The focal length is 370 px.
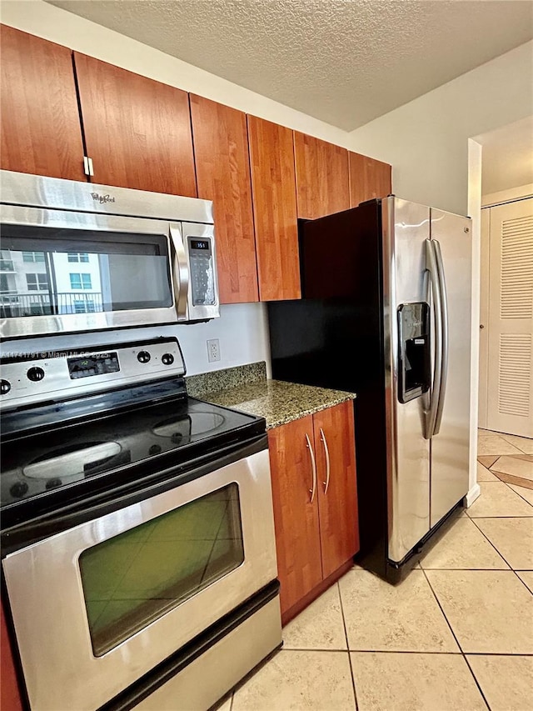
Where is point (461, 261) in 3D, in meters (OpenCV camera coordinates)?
(1.03, -0.50, 1.94)

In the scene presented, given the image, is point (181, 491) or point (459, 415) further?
point (459, 415)

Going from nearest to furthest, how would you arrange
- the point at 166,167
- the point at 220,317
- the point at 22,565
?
the point at 22,565
the point at 166,167
the point at 220,317

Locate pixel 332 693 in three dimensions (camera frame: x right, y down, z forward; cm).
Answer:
(23, 118, 129)

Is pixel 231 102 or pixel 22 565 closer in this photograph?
pixel 22 565

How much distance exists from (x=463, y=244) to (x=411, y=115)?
3.13 ft

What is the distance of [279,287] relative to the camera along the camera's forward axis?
5.78 ft

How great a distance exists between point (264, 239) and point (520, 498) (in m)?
2.33

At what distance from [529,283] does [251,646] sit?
3280 millimetres

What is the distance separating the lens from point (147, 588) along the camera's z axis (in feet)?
3.56

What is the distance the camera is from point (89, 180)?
1.19 metres

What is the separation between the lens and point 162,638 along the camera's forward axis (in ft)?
3.58

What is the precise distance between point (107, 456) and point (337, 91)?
7.31ft

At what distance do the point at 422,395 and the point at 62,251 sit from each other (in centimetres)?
156

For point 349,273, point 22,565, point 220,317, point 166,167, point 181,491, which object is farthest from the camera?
point 220,317

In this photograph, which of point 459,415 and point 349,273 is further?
point 459,415

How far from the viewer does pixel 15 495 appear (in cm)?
86

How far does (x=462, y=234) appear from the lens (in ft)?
6.29

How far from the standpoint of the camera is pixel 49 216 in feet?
3.52

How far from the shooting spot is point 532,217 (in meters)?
2.99

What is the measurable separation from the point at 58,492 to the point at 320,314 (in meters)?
1.32

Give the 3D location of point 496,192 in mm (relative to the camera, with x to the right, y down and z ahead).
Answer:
(1983, -1399, 3176)

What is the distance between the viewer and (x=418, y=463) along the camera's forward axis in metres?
1.76
